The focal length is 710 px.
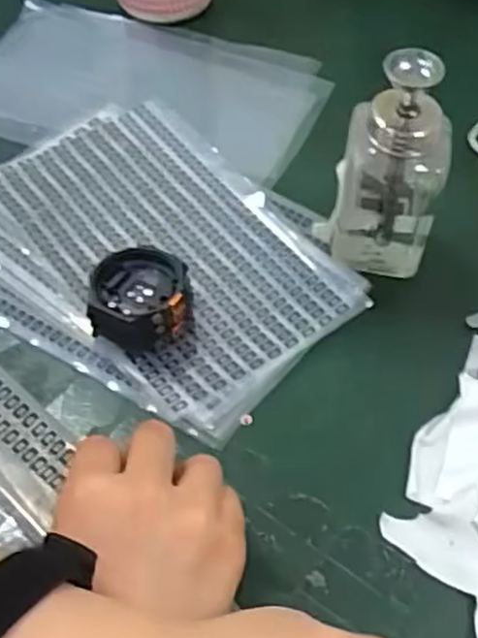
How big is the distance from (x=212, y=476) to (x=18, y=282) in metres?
0.191

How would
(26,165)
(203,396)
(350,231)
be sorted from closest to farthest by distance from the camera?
(203,396) < (350,231) < (26,165)

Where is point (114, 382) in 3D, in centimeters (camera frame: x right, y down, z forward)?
(-6.6, 3.5, 38.9)

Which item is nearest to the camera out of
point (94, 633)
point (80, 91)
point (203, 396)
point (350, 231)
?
point (94, 633)

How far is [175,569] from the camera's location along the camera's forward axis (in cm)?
25.8

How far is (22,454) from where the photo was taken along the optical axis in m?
0.358

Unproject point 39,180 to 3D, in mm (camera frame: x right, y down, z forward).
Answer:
(-123, -83, 477)

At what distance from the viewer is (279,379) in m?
0.383

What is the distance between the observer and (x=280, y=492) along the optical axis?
1.145 ft

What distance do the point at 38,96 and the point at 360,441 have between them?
0.339m

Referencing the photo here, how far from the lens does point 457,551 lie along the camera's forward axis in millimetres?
324

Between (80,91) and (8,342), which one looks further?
(80,91)

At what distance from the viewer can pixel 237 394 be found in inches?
14.72

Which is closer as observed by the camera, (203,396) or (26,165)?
(203,396)

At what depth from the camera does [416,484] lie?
34.5 centimetres

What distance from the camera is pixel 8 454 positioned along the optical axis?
359 millimetres

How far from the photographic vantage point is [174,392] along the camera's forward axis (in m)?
0.375

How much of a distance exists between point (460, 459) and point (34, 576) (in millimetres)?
219

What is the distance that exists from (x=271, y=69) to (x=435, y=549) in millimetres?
380

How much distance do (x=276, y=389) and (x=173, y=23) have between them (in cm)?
34.2

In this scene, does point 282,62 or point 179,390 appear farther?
point 282,62

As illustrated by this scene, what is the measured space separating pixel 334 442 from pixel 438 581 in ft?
0.288

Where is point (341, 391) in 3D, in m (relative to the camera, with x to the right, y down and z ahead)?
(0.056, 0.039, 0.382)
